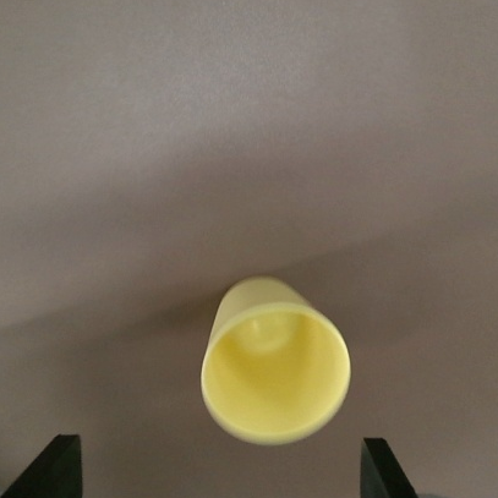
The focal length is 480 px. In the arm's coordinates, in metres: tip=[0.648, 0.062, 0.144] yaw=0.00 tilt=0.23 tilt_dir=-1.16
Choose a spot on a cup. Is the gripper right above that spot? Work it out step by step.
Cup: at (274, 366)
Spot straight below the gripper: (215, 289)
Error right in the image ≈ 0.037 m
Error up in the image ≈ -0.052 m
Image right, in the arm's axes = (cos(yaw), sin(yaw)) = (cos(0.00), sin(0.00)) = (1.000, 0.000)
Image up, in the arm's axes = (-sin(yaw), cos(yaw)) = (0.000, 1.000)
Move = error right * image right + error up * image up = 0.037 * (1.000, 0.000) + (-0.052) * (0.000, 1.000) = (0.037, -0.052) m
Target = tip + move = (0.648, 0.062) + (0.037, -0.052) = (0.685, 0.010) m
Distance to move = sqrt(0.037^2 + (-0.052)^2) = 0.064 m
Lined up (within 0.02 m)? 0.064 >= 0.02, so no
